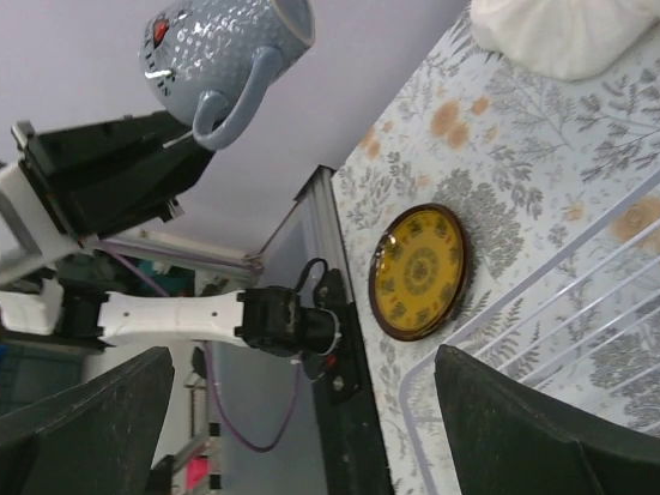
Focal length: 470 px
If air were blown at the mug from the outside inward toward the photo's middle, which way would the mug be pushed, right or left? right
Which vertical rule-of-thirds line is the mug nearer to: left or right? left
